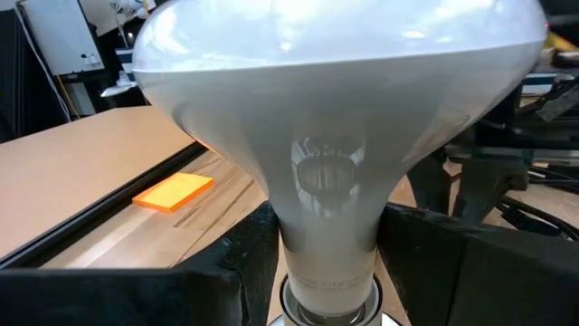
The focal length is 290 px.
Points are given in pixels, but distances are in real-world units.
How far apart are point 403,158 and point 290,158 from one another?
28mm

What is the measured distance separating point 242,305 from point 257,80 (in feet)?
0.154

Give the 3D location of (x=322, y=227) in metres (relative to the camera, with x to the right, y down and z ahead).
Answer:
(0.009, 0.019, 0.089)

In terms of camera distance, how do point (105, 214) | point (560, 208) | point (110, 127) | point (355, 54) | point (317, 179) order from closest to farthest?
1. point (355, 54)
2. point (317, 179)
3. point (560, 208)
4. point (105, 214)
5. point (110, 127)

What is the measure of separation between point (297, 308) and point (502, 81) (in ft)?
0.350

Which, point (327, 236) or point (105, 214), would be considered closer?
point (327, 236)

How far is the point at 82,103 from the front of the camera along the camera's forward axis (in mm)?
3552

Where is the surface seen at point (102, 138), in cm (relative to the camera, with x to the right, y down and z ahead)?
(-47.1, -6.7, 72.4)

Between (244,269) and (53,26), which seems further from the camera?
(53,26)

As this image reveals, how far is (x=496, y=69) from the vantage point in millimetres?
56

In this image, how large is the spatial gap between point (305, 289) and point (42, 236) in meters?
0.327

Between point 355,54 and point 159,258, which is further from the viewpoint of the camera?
point 159,258

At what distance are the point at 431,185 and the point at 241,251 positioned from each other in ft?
0.520

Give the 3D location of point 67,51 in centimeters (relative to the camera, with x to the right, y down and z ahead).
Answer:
(-265.8, -134.8, 343.1)

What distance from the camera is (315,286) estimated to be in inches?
4.14

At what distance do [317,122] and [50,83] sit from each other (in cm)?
458.8

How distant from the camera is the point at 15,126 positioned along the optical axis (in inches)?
122.73

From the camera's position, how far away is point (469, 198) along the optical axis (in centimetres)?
17.4

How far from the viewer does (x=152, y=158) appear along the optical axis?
20.70 inches

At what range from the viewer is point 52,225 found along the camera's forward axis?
0.361 metres

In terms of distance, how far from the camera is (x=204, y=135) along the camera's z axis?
2.90 inches

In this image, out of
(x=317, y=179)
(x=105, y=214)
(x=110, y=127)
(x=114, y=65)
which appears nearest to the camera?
(x=317, y=179)

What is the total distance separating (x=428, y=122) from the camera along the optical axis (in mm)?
61
